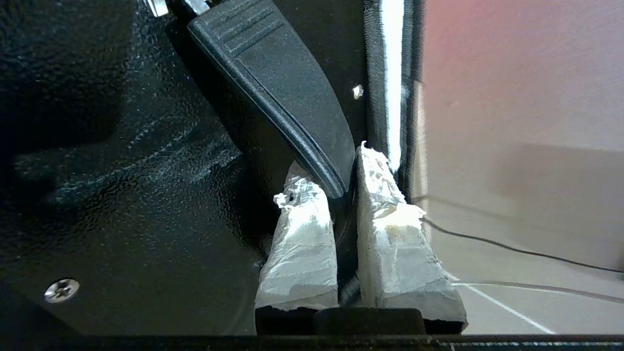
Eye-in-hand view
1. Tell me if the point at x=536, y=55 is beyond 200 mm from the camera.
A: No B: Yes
B
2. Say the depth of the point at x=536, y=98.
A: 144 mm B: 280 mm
B
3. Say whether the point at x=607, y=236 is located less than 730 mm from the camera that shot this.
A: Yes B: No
A
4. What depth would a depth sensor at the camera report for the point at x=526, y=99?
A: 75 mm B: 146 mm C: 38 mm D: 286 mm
D
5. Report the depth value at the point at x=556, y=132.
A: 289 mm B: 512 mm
A
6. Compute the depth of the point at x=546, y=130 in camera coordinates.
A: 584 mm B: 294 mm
B
